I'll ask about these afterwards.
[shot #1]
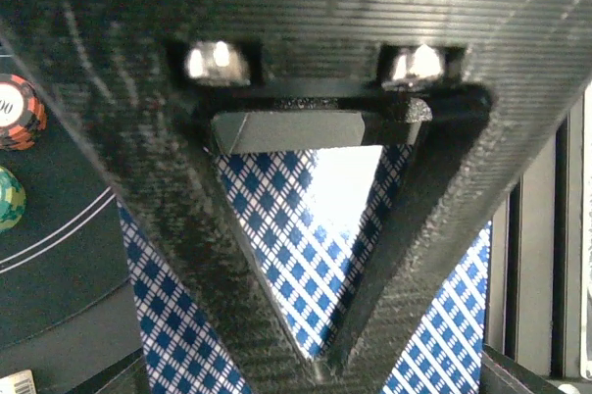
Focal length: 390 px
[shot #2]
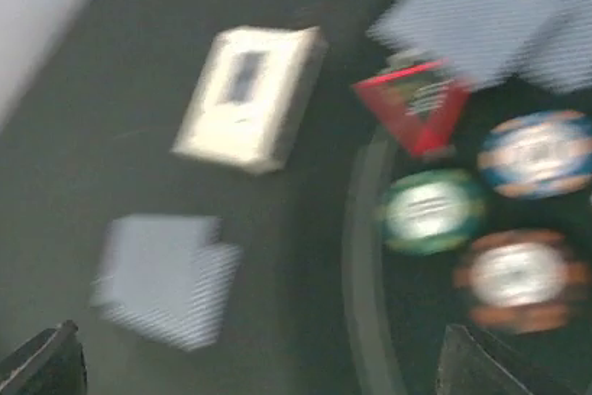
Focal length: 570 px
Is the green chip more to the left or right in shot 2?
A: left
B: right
B
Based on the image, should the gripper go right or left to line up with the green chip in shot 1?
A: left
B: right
A
